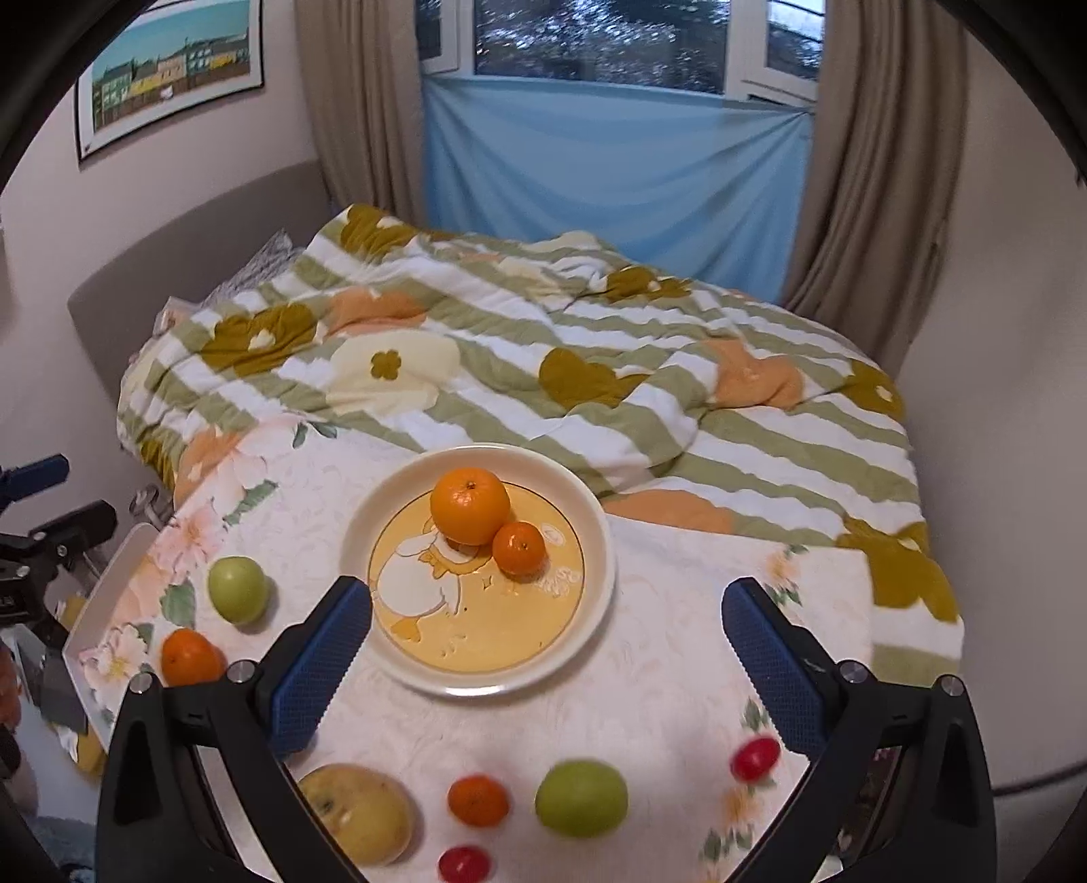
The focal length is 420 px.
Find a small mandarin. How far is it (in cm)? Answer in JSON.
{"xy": [518, 549], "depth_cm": 28.0}
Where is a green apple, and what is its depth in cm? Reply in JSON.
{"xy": [236, 588], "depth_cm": 23.9}
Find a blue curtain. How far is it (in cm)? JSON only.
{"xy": [612, 170], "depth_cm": 111.2}
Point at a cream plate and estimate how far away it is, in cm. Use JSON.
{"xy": [598, 544], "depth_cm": 29.3}
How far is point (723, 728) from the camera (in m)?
0.222
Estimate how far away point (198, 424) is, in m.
0.693
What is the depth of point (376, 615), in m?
0.272
